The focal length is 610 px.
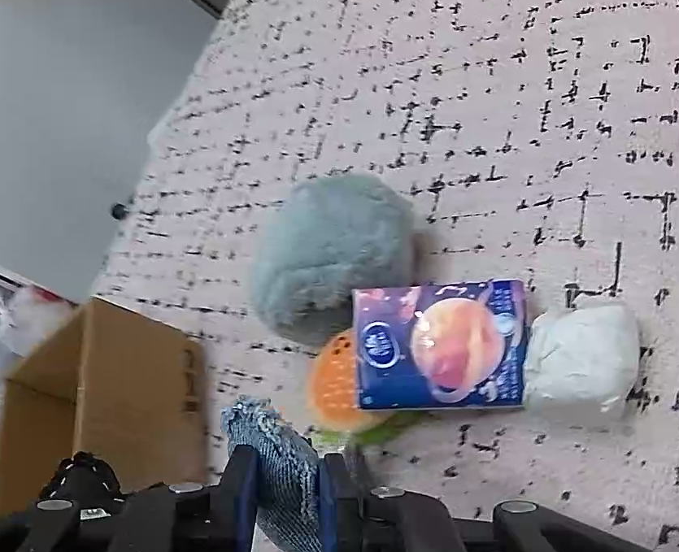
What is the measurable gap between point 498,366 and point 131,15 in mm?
1559

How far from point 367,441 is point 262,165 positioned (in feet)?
0.860

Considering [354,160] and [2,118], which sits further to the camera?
[2,118]

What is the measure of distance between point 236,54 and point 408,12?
0.215 m

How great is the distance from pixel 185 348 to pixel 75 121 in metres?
1.221

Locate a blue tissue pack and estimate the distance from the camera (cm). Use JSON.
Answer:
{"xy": [440, 343], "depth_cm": 23.6}

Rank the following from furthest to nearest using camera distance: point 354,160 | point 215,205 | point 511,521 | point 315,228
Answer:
point 215,205
point 354,160
point 315,228
point 511,521

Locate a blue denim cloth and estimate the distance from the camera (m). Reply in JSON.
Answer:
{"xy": [285, 481], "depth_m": 0.125}

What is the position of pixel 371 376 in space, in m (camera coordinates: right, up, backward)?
(0.013, -0.040, -0.238)

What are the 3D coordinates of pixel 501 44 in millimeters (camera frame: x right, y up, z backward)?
(98, 139, -337)

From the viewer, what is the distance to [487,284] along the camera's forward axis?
24.4cm

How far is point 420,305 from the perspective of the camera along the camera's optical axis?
0.801ft

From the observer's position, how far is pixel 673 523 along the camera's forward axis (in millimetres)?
178

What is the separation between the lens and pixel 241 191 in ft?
1.540

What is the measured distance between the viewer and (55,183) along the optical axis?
1385 mm

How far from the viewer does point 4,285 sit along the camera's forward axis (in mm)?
1502

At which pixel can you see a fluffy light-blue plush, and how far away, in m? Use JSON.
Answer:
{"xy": [334, 258], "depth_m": 0.268}

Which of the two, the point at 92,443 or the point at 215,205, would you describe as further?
the point at 215,205

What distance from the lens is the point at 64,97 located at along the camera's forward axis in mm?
1371

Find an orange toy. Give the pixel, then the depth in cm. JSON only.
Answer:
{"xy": [338, 388], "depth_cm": 26.8}

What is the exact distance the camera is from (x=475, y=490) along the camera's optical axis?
23.6cm
